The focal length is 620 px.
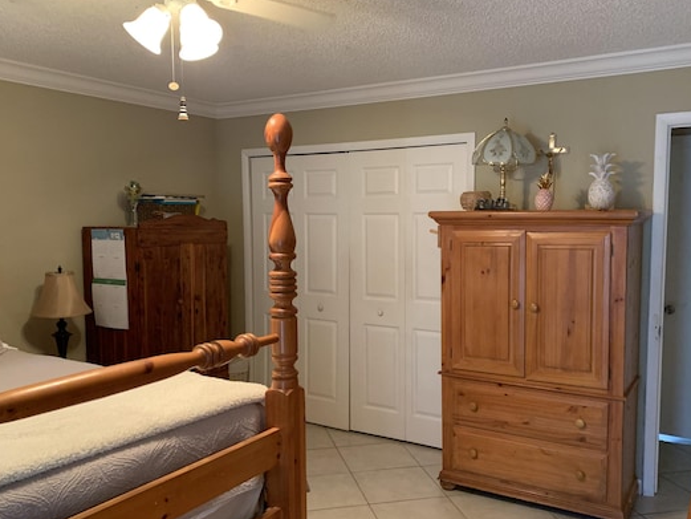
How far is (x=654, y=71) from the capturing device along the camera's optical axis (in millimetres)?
3138

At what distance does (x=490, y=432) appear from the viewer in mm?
3207

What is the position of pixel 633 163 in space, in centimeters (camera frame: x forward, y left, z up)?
(322, -149, 49)

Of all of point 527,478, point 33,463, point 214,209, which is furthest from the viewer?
point 214,209

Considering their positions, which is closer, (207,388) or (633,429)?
(207,388)

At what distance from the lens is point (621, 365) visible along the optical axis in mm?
2867

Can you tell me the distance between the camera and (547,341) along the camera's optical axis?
3.03m

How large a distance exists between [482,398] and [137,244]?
208 cm

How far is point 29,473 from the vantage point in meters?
1.26

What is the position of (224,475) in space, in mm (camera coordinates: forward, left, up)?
(1631, 317, -569)

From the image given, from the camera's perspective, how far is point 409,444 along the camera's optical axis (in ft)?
13.2

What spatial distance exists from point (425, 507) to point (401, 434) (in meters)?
0.92

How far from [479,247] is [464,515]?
4.40 ft

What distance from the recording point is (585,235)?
2901 mm

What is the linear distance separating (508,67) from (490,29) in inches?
29.1

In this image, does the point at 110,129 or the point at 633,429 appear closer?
the point at 633,429

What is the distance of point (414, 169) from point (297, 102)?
3.12 ft

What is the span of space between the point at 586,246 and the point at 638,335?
69 centimetres

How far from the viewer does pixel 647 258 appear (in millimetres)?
3218

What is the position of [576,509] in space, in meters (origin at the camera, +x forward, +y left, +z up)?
(2.98, -1.12, -1.21)

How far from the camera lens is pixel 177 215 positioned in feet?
12.6

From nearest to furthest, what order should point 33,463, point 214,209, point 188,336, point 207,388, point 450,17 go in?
1. point 33,463
2. point 207,388
3. point 450,17
4. point 188,336
5. point 214,209
